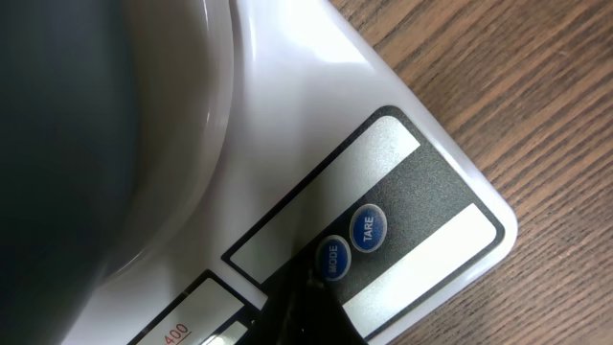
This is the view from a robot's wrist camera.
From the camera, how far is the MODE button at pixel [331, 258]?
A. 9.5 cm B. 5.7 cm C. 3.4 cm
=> A
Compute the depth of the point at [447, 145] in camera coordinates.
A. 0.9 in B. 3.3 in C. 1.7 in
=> B
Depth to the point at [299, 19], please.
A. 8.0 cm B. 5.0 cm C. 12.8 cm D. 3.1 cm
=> A
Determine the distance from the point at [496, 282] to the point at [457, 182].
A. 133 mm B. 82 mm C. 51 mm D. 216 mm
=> C
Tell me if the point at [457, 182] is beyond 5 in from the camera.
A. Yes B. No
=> B
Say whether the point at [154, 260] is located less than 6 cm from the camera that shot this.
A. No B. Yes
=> A
